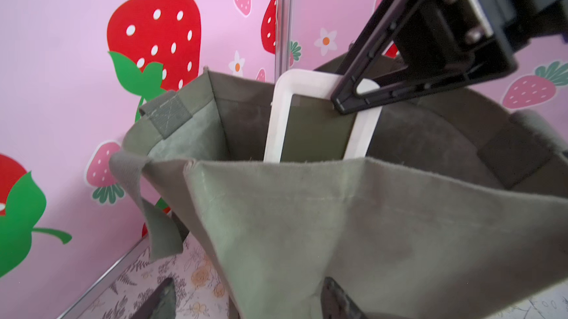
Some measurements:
Operator: How far away does the fabric seen at (413, 213) sit from the point where this was shot, in millimeters? Answer in JSON.
Robot: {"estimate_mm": 127}
Operator: I need to line up with the fabric seen at (413, 213). How far sideways, in millimeters? Answer in JSON. Positive means right.
Robot: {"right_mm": 93}
Operator: Tell me the up/down offset of the fabric seen at (413, 213) relative to the end effector's line of sight in the wrist image. Measure in millimeters. Answer in JSON. Positive means down.
Robot: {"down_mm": -4}
